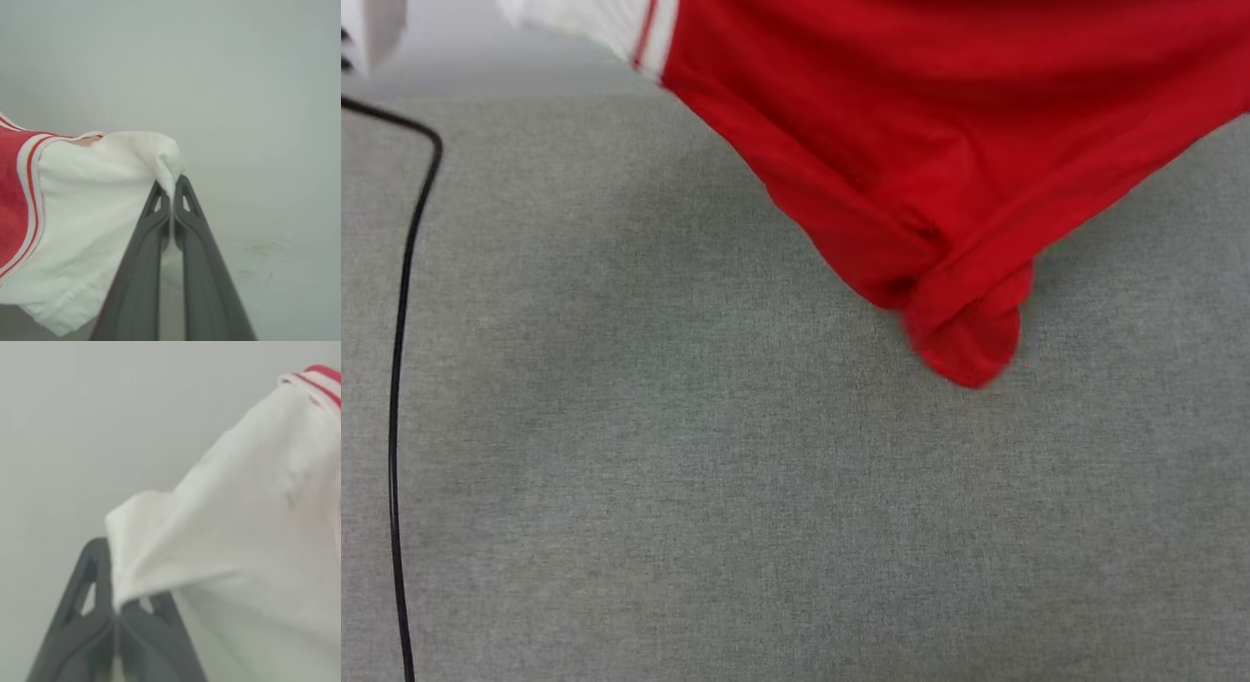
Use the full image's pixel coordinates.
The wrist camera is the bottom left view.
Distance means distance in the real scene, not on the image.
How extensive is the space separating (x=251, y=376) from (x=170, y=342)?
3.39 inches

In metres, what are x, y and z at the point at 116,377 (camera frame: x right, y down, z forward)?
(-0.047, -0.114, 0.404)

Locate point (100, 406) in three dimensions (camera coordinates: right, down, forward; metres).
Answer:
(-0.061, -0.090, 0.407)

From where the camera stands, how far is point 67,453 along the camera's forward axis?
41.0 cm

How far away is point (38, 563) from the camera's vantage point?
1.428 ft

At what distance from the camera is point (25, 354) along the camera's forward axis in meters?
0.372

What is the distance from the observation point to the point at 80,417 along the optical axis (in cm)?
40.4

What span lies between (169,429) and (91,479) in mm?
84

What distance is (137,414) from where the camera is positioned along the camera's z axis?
421 mm

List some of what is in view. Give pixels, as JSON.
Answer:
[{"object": "garment", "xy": [274, 571]}]

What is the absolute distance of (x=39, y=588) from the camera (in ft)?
1.457

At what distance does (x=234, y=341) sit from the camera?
0.430m

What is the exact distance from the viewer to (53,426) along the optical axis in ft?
1.307
